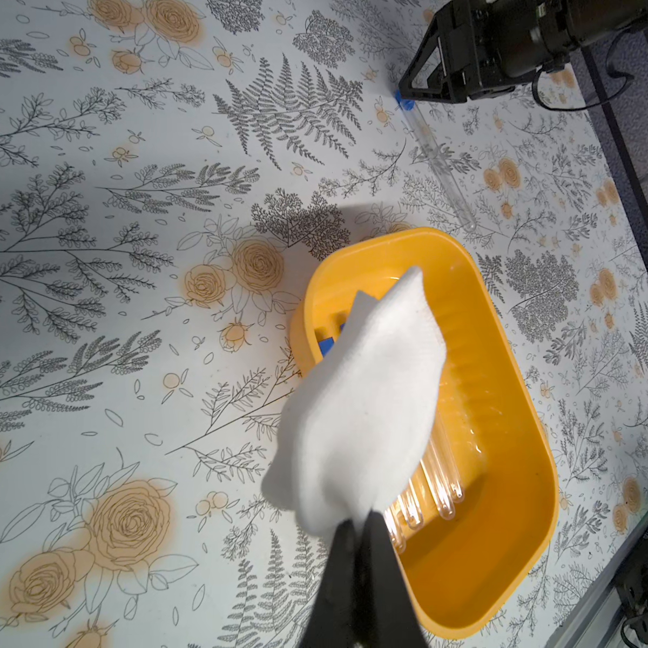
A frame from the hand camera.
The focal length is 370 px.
end effector aim correction toward the white cloth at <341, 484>: 0.4 centimetres left, 1.4 centimetres up.
the yellow plastic tray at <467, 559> horizontal offset from tool tip: 8.5 centimetres right.
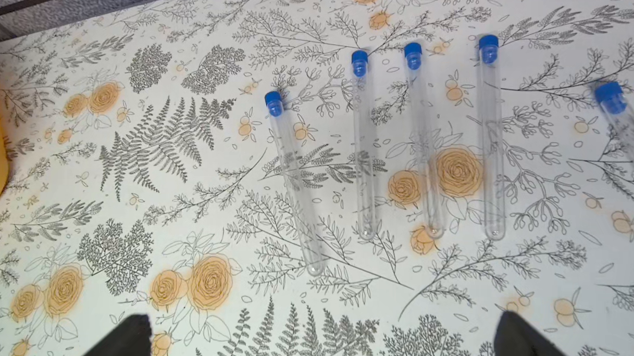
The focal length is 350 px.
the test tube at <310, 244> horizontal offset from tool tip: 0.7 centimetres left.
